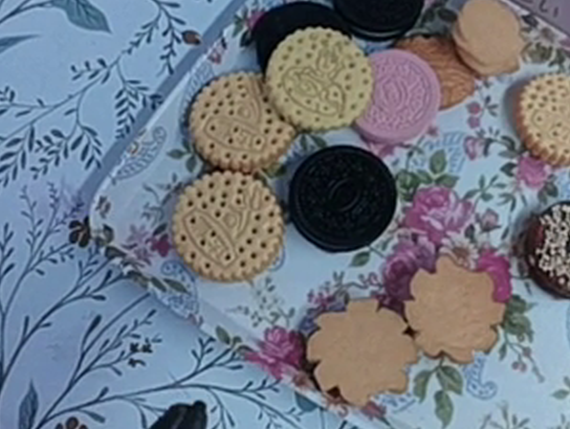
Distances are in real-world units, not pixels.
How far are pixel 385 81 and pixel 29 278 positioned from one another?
0.612 feet

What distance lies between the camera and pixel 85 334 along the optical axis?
278 millimetres

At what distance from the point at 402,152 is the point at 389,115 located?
18 mm

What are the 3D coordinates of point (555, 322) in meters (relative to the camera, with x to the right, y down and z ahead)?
(0.119, 0.052, 0.274)

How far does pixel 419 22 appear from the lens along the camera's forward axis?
1.024ft

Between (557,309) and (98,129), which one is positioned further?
(98,129)

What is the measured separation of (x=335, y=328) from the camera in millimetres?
262

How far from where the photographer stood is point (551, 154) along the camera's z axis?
28.5 centimetres

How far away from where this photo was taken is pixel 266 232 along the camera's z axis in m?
0.274

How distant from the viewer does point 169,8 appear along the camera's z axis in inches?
12.55

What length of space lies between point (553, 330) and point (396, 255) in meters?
0.079

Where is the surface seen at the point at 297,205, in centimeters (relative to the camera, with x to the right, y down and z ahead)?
(0.5, -0.4, 27.8)

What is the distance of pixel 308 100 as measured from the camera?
0.281m

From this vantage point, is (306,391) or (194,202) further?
(194,202)

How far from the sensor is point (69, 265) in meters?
0.285

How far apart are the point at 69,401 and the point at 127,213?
0.087 metres

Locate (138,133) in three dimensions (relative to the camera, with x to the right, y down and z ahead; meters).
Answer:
(-0.065, -0.034, 0.282)

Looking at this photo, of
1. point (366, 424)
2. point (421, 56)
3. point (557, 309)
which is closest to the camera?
point (366, 424)

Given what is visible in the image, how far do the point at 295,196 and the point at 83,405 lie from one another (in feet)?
0.429

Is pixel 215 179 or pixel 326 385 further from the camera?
pixel 215 179

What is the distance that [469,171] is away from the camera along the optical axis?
292mm

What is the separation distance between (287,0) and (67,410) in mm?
221

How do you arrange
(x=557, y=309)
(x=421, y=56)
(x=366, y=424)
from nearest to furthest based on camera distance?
(x=366, y=424), (x=557, y=309), (x=421, y=56)
